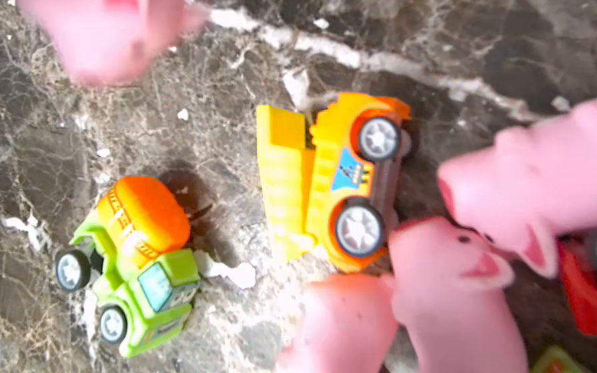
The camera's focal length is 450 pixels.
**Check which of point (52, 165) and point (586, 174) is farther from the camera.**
point (52, 165)

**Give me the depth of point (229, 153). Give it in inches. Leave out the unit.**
6.4

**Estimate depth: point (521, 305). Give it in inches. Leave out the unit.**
5.1

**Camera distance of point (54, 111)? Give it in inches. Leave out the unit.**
7.7

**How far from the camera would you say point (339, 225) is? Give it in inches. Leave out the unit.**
4.6

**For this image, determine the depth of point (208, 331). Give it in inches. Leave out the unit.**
6.7

